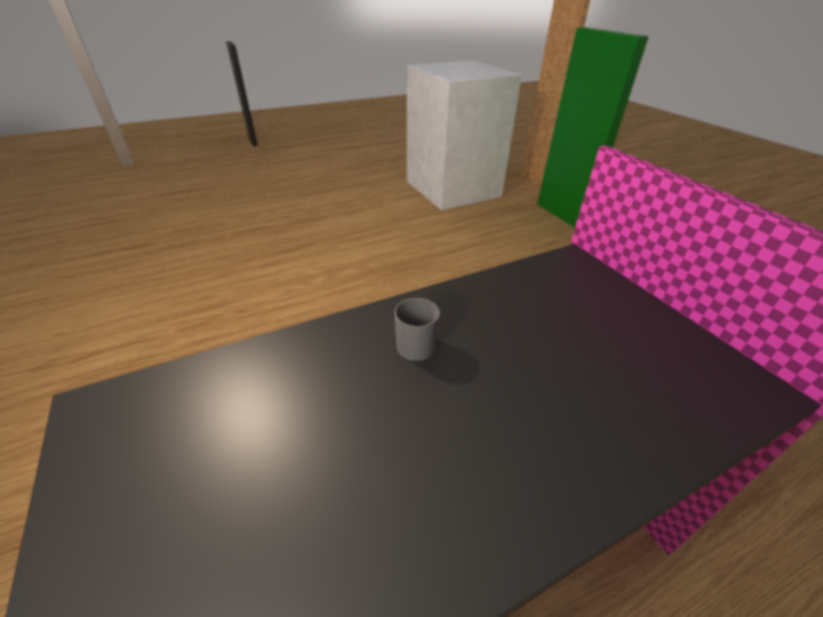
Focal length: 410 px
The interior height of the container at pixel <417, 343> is 81mm.
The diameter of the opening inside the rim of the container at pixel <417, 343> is 76mm.
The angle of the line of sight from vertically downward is 50°.
